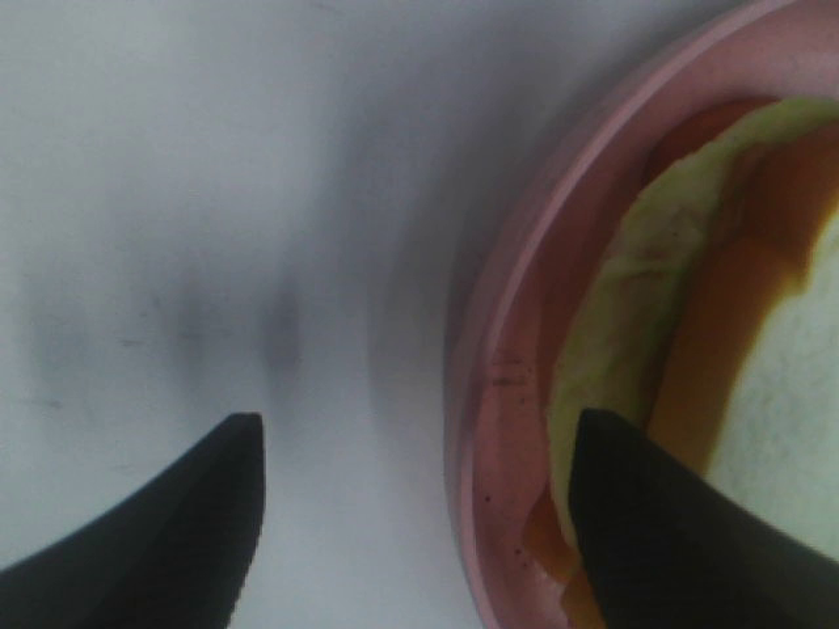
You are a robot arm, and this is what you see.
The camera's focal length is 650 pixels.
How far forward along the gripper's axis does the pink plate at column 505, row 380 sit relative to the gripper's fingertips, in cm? The approach depth from the fingertips to the pink plate at column 505, row 380 is about 4.4 cm.
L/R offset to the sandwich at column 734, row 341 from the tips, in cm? To line the gripper up with the sandwich at column 734, row 341, it needs to move 6.1 cm to the right.
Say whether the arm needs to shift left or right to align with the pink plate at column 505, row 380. To line up with the pink plate at column 505, row 380, the gripper must shift right.
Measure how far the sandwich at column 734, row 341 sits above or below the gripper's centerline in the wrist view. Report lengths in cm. Looking through the wrist camera, the vertical separation between the gripper's forward line and the sandwich at column 734, row 341 is 1.7 cm up.
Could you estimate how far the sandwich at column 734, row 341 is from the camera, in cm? The estimated depth of the sandwich at column 734, row 341 from the camera is 12.8 cm.
